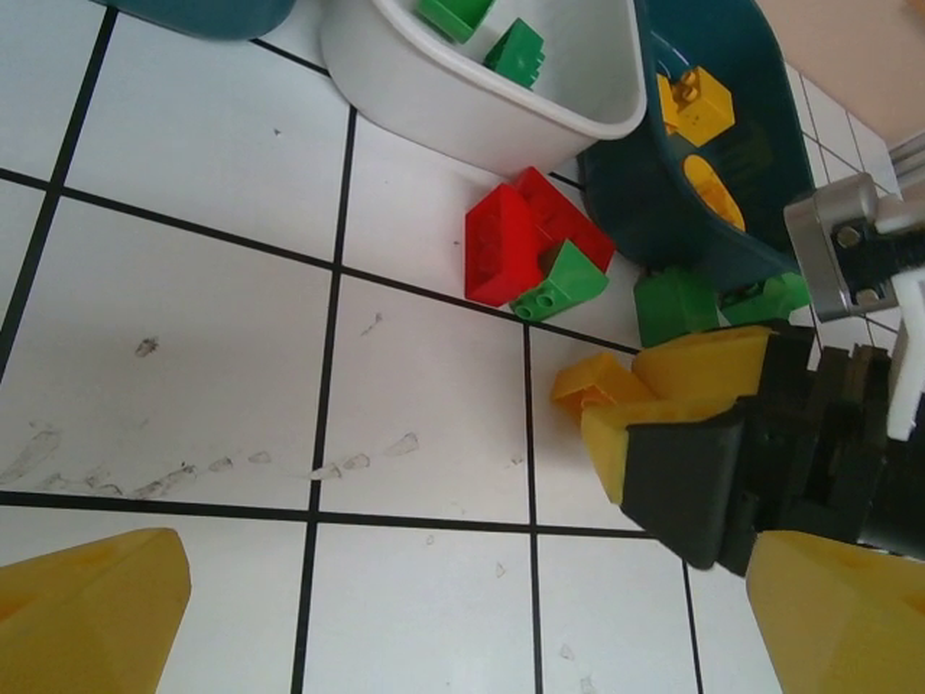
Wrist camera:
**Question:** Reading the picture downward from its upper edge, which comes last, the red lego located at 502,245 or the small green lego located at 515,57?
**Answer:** the red lego

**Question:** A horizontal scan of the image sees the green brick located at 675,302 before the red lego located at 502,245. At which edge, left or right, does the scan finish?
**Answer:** left

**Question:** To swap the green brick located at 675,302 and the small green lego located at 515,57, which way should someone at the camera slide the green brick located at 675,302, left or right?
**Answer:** left

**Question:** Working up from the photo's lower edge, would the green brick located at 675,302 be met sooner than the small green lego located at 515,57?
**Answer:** yes

